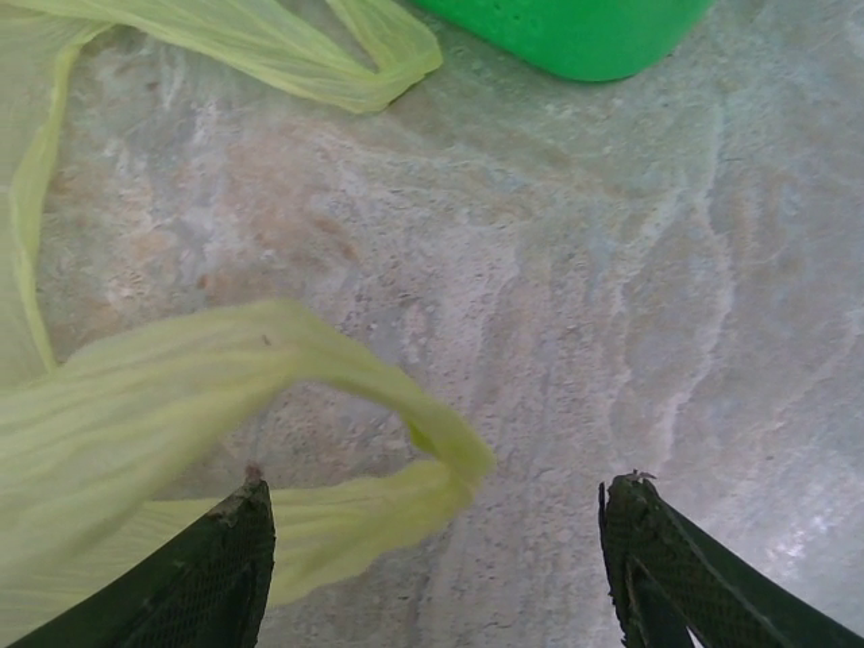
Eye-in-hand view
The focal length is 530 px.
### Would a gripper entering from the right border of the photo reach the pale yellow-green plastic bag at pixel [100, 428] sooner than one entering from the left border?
no

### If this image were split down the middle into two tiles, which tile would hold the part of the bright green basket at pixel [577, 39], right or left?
right

